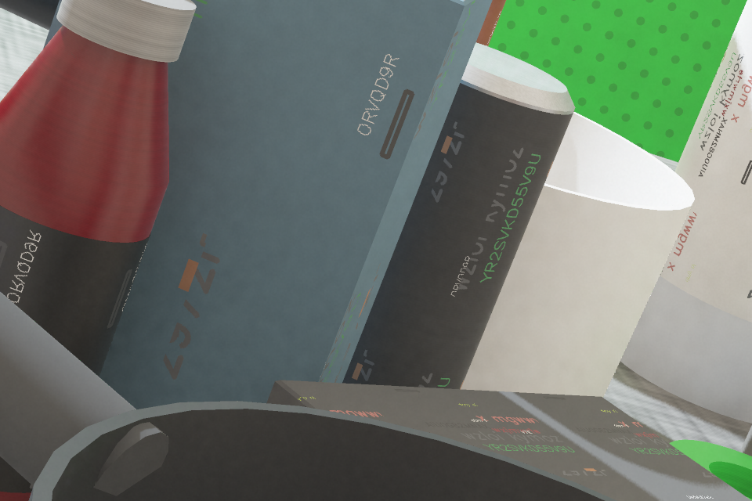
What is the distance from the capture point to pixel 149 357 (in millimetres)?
544

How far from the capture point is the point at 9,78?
3.108 feet

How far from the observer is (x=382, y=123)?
20.49 inches

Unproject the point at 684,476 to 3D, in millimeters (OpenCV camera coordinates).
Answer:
(80, 59, 556)

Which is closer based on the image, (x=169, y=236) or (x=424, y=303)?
(x=169, y=236)

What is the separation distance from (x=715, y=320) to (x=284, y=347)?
1.157 feet

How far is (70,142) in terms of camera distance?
1.604 ft

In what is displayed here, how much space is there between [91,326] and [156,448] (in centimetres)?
13.9

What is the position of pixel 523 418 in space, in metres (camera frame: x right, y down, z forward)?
(0.038, 0.043, 0.552)

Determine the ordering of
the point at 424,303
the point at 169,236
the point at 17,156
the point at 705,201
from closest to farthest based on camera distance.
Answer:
the point at 17,156 < the point at 169,236 < the point at 424,303 < the point at 705,201

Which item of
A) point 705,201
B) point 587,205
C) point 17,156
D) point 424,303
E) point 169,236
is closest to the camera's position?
point 17,156

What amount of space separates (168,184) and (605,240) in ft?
0.717

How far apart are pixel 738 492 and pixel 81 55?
0.207 meters

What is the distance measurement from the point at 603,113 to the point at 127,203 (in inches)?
104.22

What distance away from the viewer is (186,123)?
20.85 inches

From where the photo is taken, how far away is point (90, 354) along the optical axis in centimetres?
51.1

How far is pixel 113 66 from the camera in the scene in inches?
19.34

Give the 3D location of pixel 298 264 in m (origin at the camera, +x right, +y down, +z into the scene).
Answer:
(-0.019, 0.004, 0.532)

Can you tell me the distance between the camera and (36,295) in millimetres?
497

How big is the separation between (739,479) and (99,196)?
1.063 ft

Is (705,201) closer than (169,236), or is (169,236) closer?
(169,236)

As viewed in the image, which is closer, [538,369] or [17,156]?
[17,156]

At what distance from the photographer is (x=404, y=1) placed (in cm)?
51.3
